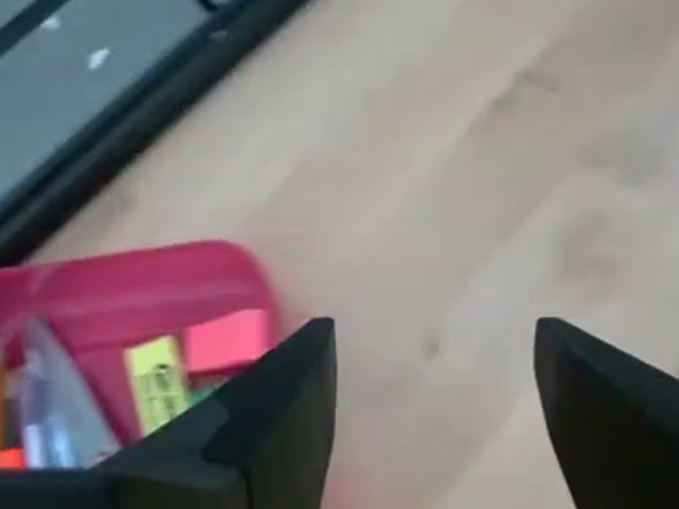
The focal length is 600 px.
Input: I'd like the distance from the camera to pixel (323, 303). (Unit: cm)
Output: 26.0 centimeters
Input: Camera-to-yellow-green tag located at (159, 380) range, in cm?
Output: 25.0 centimeters
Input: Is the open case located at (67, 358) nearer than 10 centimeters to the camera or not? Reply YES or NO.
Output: NO
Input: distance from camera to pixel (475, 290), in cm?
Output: 25.2 centimeters
